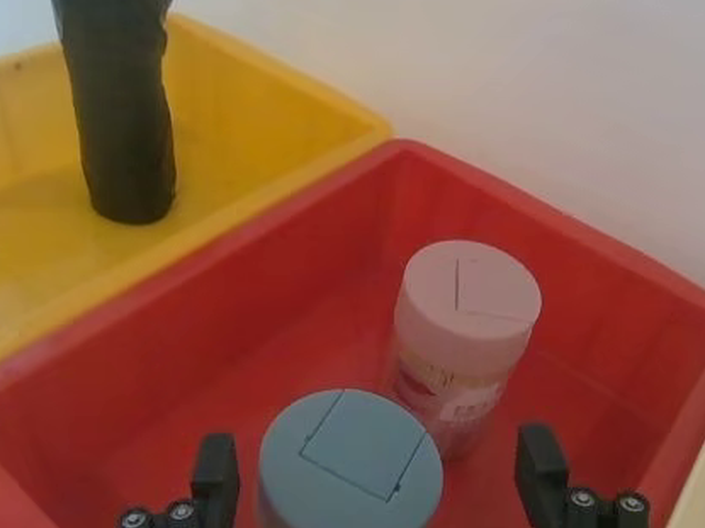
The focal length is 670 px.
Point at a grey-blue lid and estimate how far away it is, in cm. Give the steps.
Location: (350, 467)
Edge pixels: (259, 488), (440, 488)
Apparent span = 440 − 259 = 181 px
Actual span ≈ 4.8 cm
Distance = focal length × actual span ÷ apparent span = 670 × 4.8 ÷ 181 = 17.8 cm
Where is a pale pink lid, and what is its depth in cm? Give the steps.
Location: (468, 309)
Edge pixels: (404, 286), (531, 328)
Apparent span = √((531 − 404)² + (328 − 286)²) = 134 px
Actual span ≈ 4.7 cm
Distance = focal length × actual span ÷ apparent span = 670 × 4.7 ÷ 134 = 23.5 cm
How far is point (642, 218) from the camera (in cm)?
35.5
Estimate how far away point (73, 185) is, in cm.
39.5
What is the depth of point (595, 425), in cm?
31.2
